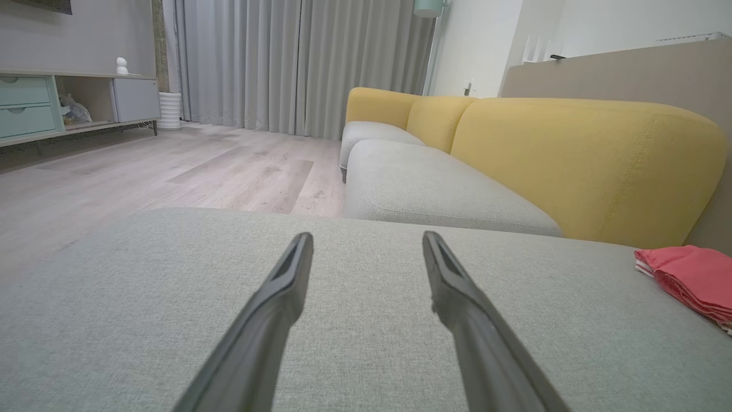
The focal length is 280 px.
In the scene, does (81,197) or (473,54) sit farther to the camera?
(473,54)

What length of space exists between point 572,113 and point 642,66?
36.9cm

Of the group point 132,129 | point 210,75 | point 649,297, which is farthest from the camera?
point 210,75

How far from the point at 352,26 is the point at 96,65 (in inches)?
97.41

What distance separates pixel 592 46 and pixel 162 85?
349.9 cm

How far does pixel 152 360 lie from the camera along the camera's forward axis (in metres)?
0.195

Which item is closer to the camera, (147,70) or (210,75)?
(147,70)

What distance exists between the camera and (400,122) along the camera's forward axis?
2.742m

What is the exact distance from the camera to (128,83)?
204.2 cm

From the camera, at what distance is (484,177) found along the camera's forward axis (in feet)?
3.476

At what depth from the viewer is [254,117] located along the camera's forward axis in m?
3.497

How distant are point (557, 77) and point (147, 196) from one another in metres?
2.025

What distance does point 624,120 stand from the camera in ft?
2.172

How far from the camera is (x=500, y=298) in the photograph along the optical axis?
0.304 meters

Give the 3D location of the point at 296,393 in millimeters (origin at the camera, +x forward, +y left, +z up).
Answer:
(188, 48, -121)

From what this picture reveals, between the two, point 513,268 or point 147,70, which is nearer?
point 513,268

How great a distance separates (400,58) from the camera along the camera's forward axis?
10.938 feet

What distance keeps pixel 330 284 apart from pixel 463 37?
281.6 centimetres

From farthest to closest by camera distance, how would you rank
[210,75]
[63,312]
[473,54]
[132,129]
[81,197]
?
[210,75] > [132,129] > [473,54] > [81,197] > [63,312]

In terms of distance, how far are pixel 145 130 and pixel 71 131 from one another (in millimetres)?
1105

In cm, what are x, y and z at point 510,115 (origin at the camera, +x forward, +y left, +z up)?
(112.0, -58.7, 41.5)

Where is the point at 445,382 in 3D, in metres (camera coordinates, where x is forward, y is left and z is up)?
(0.208, -0.061, -0.125)

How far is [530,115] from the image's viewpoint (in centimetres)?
100.6
